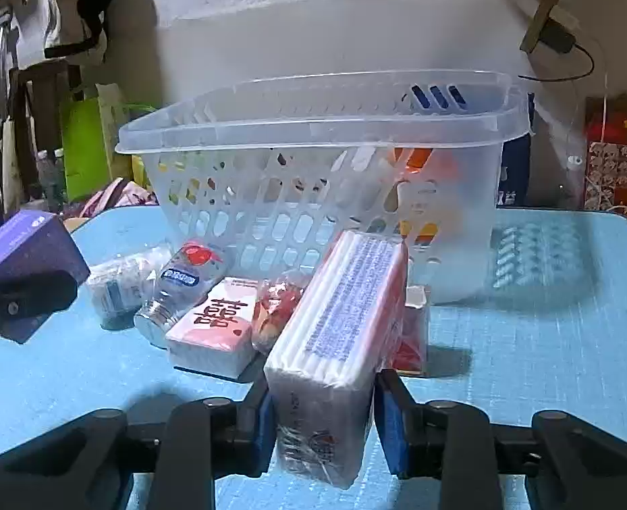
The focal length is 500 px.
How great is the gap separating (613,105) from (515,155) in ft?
0.835

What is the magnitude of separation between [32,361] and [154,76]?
1.118 meters

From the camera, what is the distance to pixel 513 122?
0.248 m

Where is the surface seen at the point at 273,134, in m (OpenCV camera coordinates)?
(-0.023, -0.068, 0.280)

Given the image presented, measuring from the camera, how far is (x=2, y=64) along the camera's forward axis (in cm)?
140.8

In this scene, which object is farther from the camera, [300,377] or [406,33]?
[406,33]

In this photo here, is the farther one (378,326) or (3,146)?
(3,146)

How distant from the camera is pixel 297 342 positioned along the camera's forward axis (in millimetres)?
124

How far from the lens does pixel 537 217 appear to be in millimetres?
409

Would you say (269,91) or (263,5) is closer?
(269,91)

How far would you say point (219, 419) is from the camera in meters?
0.097

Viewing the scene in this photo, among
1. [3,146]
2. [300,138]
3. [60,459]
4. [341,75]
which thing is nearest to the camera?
[60,459]

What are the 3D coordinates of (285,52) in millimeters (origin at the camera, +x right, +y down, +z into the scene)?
(-66, -468, 1099)

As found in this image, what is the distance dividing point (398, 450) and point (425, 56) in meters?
1.024

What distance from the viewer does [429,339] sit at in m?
0.290

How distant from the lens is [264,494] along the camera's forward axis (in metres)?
0.208

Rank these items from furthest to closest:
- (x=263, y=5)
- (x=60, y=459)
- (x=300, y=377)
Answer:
(x=263, y=5) → (x=300, y=377) → (x=60, y=459)

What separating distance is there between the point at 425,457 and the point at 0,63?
6.073 ft

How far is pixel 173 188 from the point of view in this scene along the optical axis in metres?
0.347

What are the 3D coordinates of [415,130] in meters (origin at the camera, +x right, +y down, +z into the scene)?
(0.052, -0.064, 0.250)

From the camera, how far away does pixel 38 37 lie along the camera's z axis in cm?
136.2

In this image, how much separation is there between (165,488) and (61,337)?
325mm

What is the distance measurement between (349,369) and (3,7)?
1.866 m
